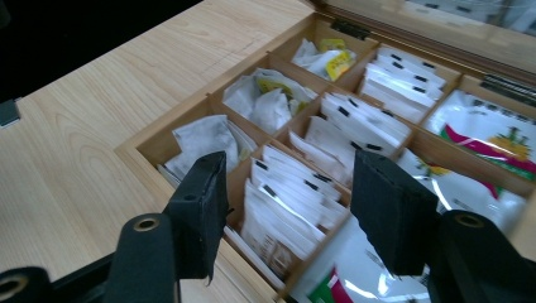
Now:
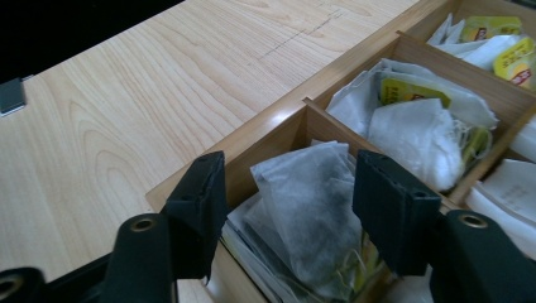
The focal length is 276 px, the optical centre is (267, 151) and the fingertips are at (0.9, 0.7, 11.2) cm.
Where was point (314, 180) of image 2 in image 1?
[208, 135]
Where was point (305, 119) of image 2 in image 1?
[209, 106]
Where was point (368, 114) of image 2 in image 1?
[253, 101]
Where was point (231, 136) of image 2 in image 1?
[164, 116]
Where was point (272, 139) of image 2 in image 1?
[188, 116]
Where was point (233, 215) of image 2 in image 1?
[168, 164]
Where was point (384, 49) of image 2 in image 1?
[258, 63]
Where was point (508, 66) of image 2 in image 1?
[336, 68]
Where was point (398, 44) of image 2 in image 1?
[269, 59]
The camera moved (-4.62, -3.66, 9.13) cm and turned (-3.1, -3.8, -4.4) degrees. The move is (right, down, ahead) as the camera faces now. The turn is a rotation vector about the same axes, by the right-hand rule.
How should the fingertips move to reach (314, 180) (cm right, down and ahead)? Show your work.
In image 1: (208, 135)
Lens distortion: small
With the camera's turn undone = (208, 135) rotated by (3.1, 3.8, 4.4) degrees = (229, 116)
Shift in x = 229 - 314 = -85 px
Pixels from centre = 229 - 267 = -38 px
Depth = (focal length · move right - pixels from centre · move ahead) / shift = (276 · (-4.62) - (-38) · 9.13) / (-85) = (-1275.12 - (-346.94)) / (-85) = -928.18 / (-85) = 10.9 cm
Right of the camera = (x - centre x) · depth / focal length = (314 - 267) · 10.9 / 276 = 1.9 cm
Down from the camera = (y - centre y) · depth / focal length = (180 - 151) · 10.9 / 276 = 1.1 cm
Offset = (right, down, depth) - fingertips = (1.9, 1.1, 10.9) - (0.9, 0.7, 11.2) = (1.0, 0.4, -0.3) cm
Would closing now pinch that exact spot? yes
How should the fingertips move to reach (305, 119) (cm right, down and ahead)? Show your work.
In image 1: (209, 106)
Lens distortion: small
With the camera's turn undone = (209, 106) rotated by (3.1, 3.8, 4.4) degrees = (232, 87)
Shift in x = 232 - 305 = -73 px
Pixels from centre = 232 - 267 = -35 px
Depth = (focal length · move right - pixels from centre · move ahead) / shift = (276 · (-4.62) - (-35) · 9.13) / (-73) = (-1275.12 - (-319.55)) / (-73) = -955.57 / (-73) = 13.1 cm
Right of the camera = (x - centre x) · depth / focal length = (305 - 267) · 13.1 / 276 = 1.8 cm
Down from the camera = (y - centre y) · depth / focal length = (119 - 151) · 13.1 / 276 = -1.5 cm
Offset = (right, down, depth) - fingertips = (1.8, -1.5, 13.1) - (0.9, 0.7, 11.2) = (0.9, -2.2, 1.9) cm
Would closing now pinch that exact spot? no
